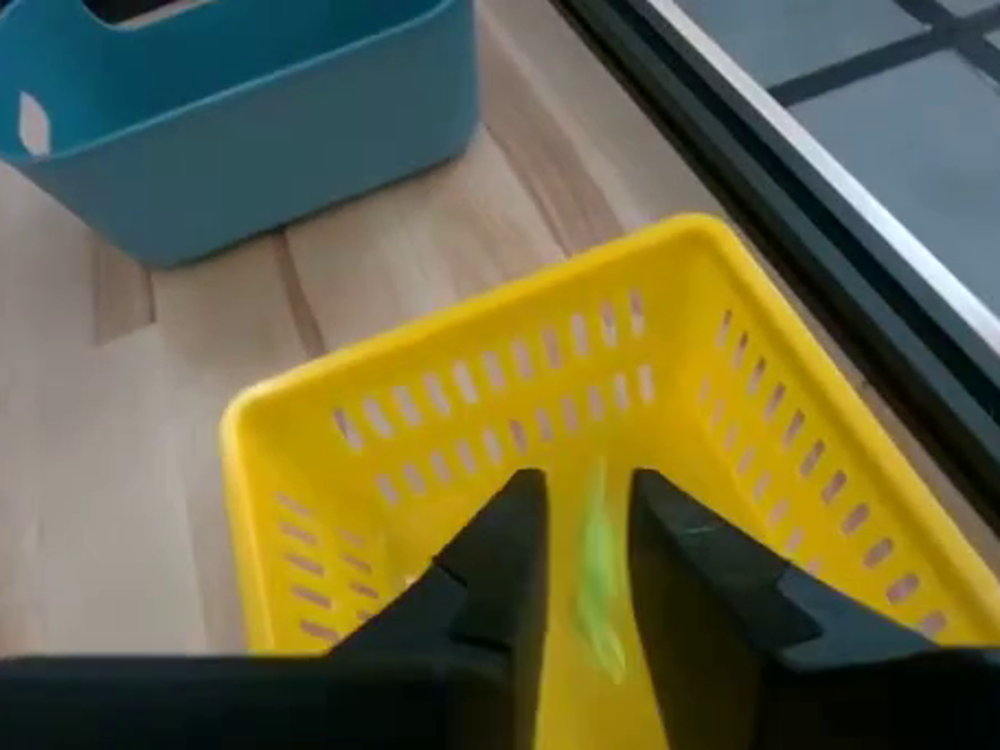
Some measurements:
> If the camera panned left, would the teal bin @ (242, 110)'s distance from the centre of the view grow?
No
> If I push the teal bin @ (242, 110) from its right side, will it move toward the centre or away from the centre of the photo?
Away from the centre
